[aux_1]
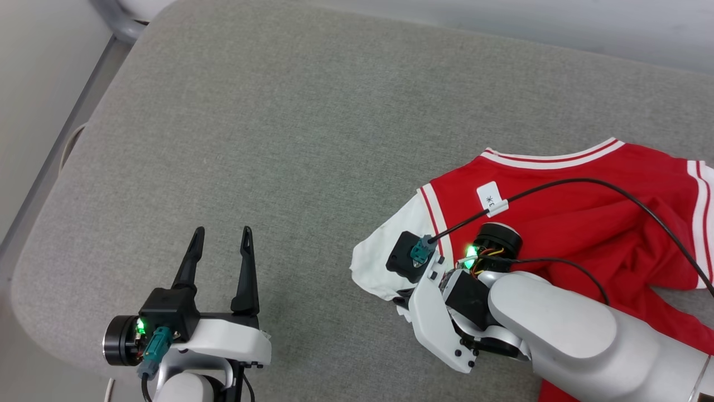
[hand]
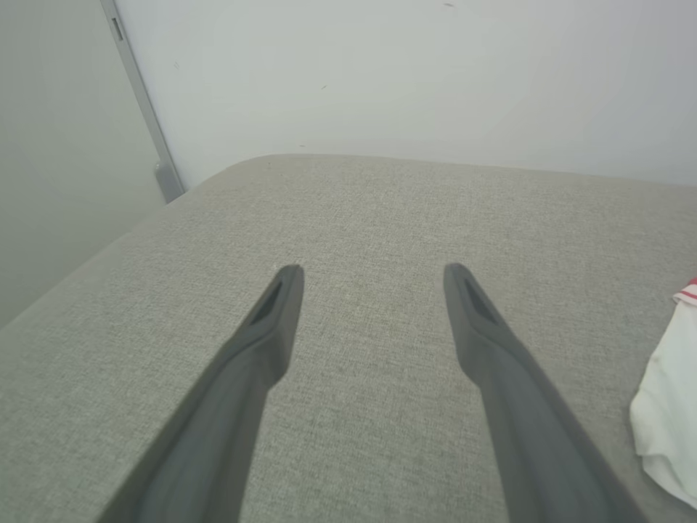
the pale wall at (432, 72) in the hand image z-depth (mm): 549
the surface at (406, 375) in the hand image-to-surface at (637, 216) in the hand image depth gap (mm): 91
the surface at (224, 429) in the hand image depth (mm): 65
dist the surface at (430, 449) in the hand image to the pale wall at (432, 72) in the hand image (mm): 555
